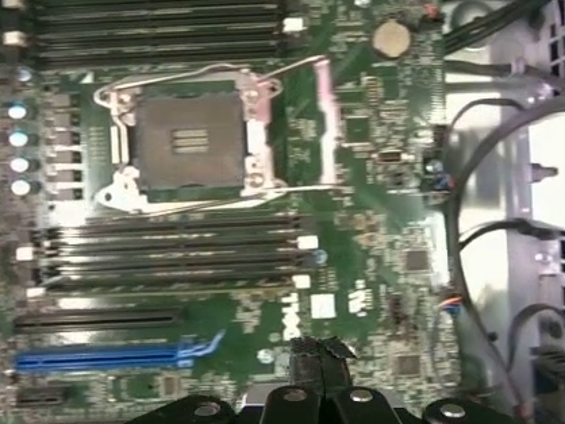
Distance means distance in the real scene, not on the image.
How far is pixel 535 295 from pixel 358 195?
4.82 inches

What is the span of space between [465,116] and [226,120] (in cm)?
13.8

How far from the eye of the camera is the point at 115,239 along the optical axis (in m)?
0.294

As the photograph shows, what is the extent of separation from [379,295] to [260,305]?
0.066 metres

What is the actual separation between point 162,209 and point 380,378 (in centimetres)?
15.2

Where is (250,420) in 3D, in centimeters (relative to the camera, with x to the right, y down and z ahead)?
(-0.6, 4.1, 10.5)

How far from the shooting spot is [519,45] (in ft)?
1.016

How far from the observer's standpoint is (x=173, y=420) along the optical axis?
9.8cm

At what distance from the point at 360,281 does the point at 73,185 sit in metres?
0.167

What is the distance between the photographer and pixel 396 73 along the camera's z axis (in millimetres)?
291

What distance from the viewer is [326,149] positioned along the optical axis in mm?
240

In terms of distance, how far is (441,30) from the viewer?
290 millimetres

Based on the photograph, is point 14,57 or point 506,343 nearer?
point 14,57

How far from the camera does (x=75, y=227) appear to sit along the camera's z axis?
294mm

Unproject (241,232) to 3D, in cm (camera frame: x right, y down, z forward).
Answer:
(-2.2, 1.1, 29.2)

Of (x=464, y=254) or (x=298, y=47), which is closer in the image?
(x=298, y=47)

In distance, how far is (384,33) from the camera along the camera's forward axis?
286 millimetres

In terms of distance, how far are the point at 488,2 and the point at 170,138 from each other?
0.663ft

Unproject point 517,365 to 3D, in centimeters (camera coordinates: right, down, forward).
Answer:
(12.7, 8.3, 28.6)

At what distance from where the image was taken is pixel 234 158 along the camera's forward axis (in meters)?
0.291
